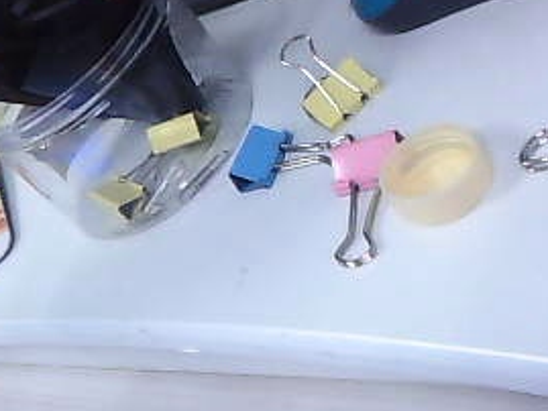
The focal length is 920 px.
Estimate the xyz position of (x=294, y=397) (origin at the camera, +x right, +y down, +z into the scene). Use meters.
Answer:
(0.008, 0.074, 0.353)

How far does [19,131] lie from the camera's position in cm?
35.8

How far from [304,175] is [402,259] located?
68 millimetres

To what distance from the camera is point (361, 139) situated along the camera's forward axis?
0.336 meters

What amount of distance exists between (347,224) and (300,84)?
0.095m

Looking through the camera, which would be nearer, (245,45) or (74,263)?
(74,263)

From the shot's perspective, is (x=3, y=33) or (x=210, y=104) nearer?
(x=3, y=33)

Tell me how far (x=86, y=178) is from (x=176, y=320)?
81mm

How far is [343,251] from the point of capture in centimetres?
30.0

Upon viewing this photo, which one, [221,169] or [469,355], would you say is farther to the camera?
[221,169]

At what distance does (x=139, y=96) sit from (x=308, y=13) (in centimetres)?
10.2

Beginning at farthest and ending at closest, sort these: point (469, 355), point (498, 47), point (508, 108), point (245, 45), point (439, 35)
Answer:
point (245, 45) → point (439, 35) → point (498, 47) → point (508, 108) → point (469, 355)

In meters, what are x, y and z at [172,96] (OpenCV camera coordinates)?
(-0.040, -0.043, 0.366)

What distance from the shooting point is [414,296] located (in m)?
0.272

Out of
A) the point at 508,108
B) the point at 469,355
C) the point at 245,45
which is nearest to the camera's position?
the point at 469,355

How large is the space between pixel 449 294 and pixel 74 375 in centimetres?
23.9

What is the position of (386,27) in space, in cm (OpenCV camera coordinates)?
(4.3, -6.9, 36.4)

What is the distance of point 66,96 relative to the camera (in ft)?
1.123

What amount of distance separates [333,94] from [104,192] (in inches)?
4.03

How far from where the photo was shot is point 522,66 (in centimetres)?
31.1

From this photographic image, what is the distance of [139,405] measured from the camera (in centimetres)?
40.2

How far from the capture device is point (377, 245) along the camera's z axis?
0.967 feet

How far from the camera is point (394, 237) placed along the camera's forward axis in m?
0.293
